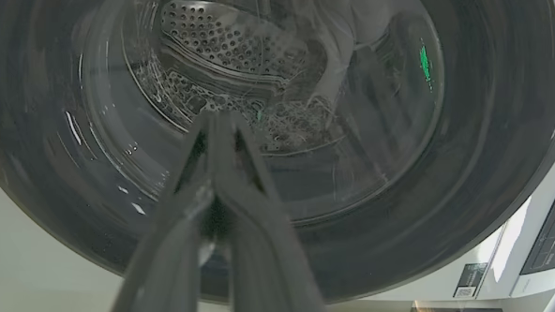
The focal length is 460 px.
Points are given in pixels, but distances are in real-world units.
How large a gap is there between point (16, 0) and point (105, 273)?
14.02 inches

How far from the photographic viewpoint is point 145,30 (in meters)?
0.373

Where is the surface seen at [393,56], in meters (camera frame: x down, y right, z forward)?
(-0.080, 0.092, 0.374)

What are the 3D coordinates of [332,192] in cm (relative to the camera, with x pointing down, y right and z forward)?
(3.5, 5.2, 46.4)

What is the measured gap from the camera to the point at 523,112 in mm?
353

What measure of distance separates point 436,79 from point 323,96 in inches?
3.83

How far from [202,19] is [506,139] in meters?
0.258

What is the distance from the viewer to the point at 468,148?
1.275 feet

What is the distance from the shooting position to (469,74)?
353 mm

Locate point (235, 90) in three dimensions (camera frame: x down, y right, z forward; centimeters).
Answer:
(-6.2, -3.9, 42.7)

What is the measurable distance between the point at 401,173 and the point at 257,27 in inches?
7.17

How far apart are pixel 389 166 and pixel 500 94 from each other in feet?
0.372

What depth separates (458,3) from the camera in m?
0.321

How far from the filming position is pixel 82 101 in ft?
1.242

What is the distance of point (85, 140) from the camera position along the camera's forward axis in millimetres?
399

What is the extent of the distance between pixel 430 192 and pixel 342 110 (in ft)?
0.342

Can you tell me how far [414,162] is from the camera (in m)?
0.416

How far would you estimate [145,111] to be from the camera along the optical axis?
42.4 centimetres
